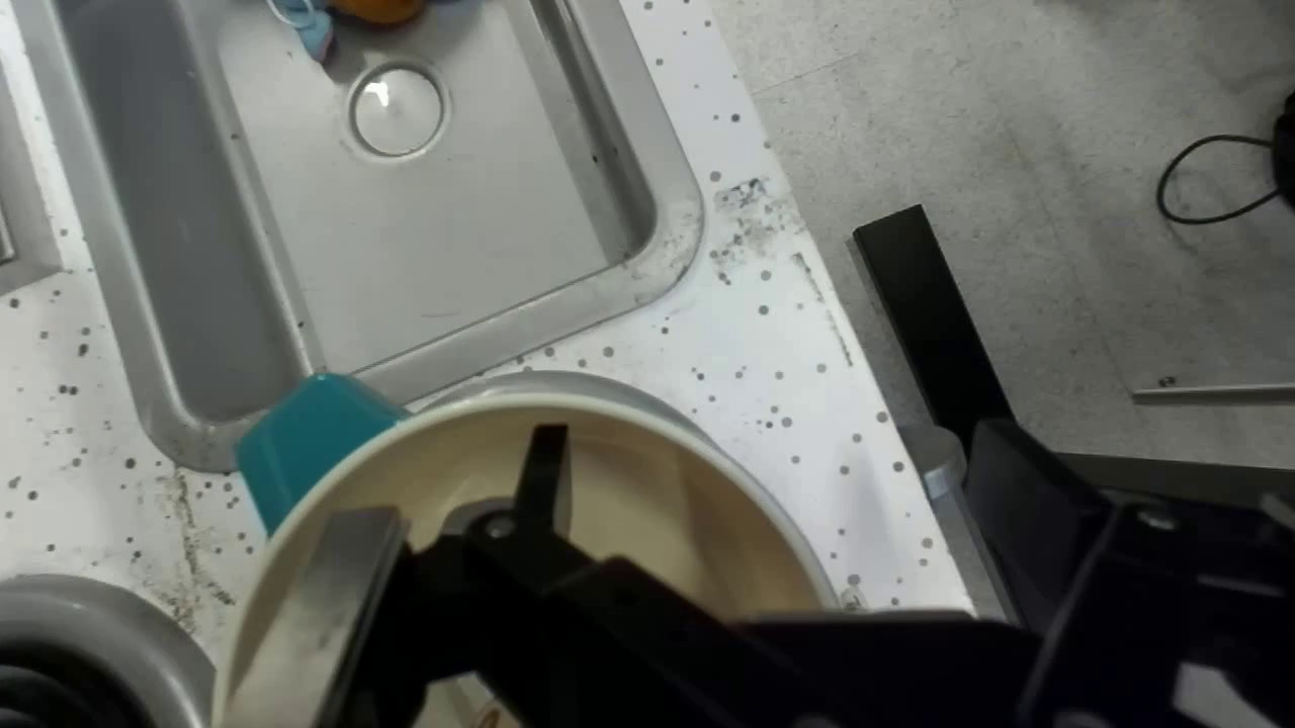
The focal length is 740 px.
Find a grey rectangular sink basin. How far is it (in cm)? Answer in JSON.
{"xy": [379, 213], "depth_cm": 28.8}
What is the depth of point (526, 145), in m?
0.29
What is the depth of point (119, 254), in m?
0.23
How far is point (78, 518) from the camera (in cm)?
22.9
